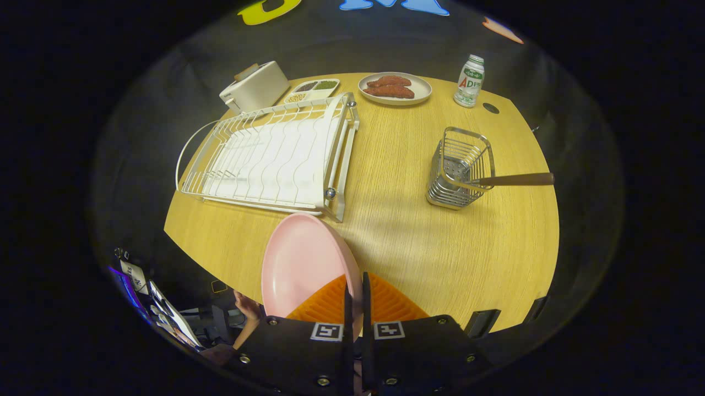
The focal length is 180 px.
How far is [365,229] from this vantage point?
10.75 inches

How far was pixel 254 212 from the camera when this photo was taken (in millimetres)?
310

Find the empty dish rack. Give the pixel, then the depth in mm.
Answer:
(270, 157), 349 mm

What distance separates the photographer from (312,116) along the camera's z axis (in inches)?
15.13

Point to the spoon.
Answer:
(515, 179)

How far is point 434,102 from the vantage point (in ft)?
1.170

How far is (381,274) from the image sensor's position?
0.798 feet

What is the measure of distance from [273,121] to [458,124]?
0.467 metres

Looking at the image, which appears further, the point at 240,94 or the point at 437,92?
the point at 437,92

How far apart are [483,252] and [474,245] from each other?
0.077ft

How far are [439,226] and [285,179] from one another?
0.287 meters

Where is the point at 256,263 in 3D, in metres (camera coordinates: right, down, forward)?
(-0.180, 0.119, 0.270)

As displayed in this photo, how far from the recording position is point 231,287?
0.836 ft

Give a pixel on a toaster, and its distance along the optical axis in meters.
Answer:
(254,86), 0.322 meters

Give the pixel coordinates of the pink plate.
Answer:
(300, 264)

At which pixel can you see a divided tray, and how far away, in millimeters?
(313, 91), 417 millimeters

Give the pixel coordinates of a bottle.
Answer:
(469, 80)

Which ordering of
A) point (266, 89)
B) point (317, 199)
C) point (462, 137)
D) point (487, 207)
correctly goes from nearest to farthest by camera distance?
point (317, 199), point (487, 207), point (462, 137), point (266, 89)

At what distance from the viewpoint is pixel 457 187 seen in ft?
0.706

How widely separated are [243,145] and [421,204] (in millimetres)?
445

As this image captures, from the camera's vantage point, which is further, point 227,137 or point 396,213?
point 227,137

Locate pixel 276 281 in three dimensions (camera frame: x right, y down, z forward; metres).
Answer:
(-0.114, 0.124, 0.215)

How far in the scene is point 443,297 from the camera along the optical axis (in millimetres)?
213
